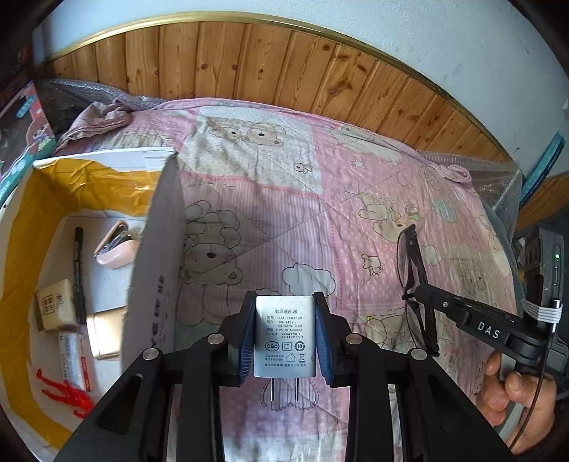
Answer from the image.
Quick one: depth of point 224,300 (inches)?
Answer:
approx. 9.2 inches
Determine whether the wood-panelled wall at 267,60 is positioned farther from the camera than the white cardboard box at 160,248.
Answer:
yes
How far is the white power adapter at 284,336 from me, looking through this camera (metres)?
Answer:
approx. 0.102 metres
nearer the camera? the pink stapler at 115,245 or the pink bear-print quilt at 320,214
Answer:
the pink stapler
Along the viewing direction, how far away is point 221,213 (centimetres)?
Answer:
approx. 28.7 centimetres
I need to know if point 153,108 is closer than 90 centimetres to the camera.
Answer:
yes
